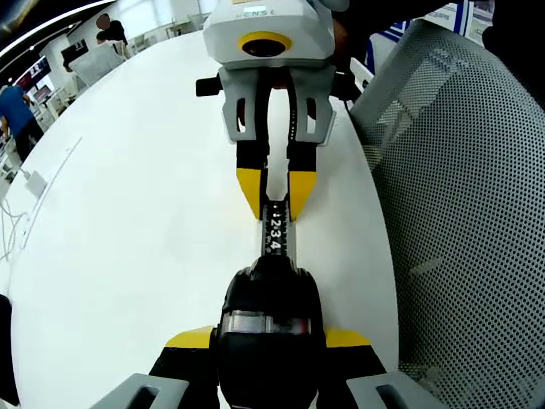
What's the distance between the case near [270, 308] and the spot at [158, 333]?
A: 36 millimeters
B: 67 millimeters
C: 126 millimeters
C

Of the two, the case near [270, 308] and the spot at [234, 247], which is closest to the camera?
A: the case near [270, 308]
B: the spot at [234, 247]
A

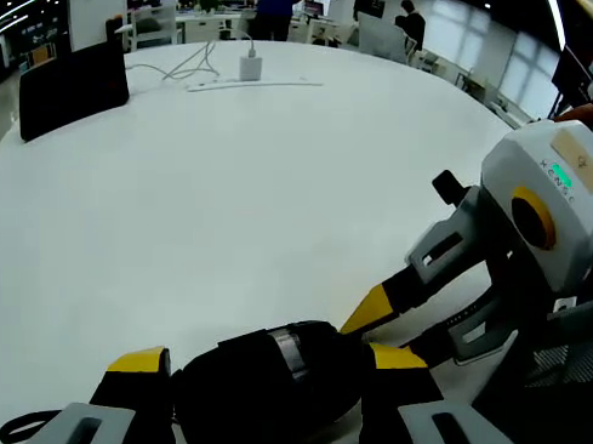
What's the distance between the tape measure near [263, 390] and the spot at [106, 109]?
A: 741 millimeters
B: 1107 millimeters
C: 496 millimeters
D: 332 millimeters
C

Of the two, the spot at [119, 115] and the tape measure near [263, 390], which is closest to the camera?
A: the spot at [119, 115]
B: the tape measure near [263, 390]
B

